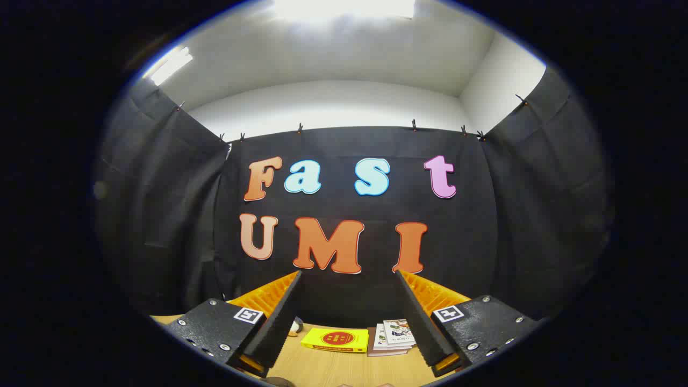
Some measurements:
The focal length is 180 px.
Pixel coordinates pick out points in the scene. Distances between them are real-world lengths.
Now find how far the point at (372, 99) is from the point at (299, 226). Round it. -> 166 cm
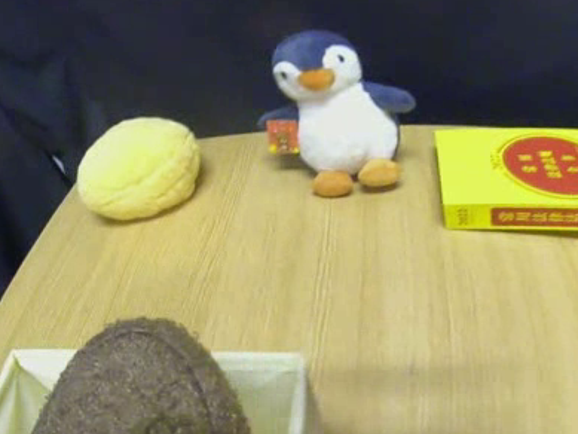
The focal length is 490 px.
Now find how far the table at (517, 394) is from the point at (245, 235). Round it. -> 35 cm
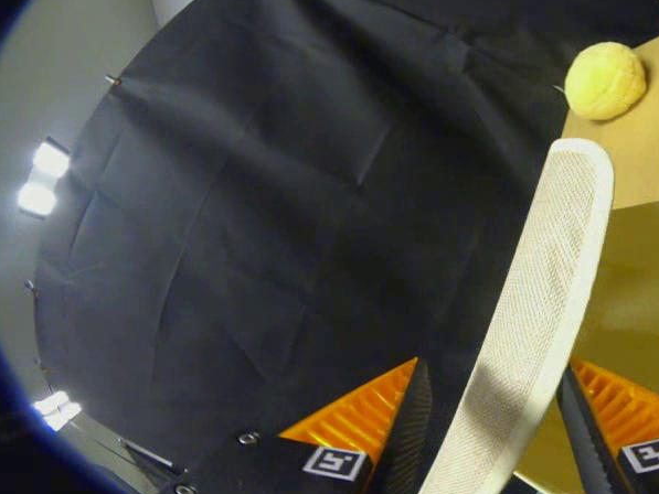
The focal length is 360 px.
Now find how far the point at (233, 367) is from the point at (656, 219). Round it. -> 96 cm
